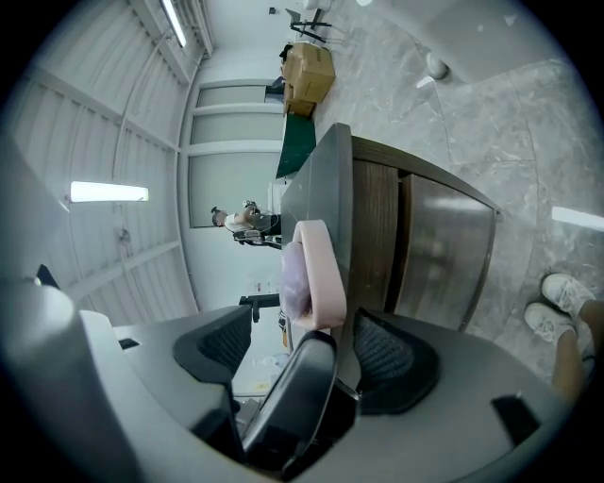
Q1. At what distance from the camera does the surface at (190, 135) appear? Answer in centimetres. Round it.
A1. Around 220 centimetres.

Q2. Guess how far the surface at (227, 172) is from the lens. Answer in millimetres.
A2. Around 2687 millimetres.

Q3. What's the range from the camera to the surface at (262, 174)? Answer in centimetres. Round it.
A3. Around 290 centimetres.

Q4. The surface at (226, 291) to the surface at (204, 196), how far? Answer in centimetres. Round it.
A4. Around 218 centimetres.

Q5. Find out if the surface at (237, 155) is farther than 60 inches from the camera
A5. Yes.

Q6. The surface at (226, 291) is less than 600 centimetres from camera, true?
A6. Yes.

